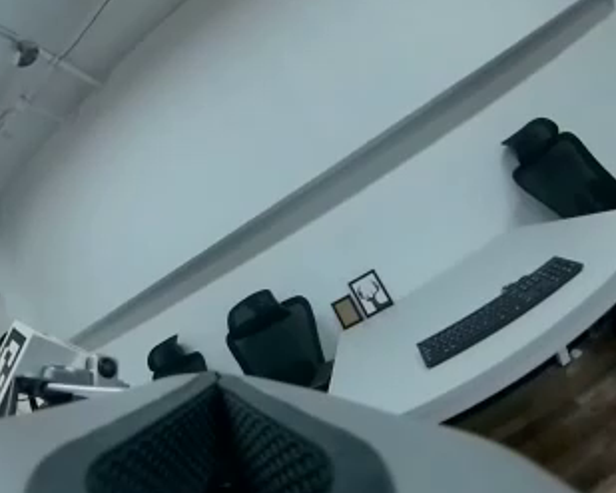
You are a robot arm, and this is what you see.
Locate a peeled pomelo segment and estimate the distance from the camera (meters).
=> I don't see a peeled pomelo segment.
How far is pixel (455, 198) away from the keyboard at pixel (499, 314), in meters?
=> around 0.90 meters
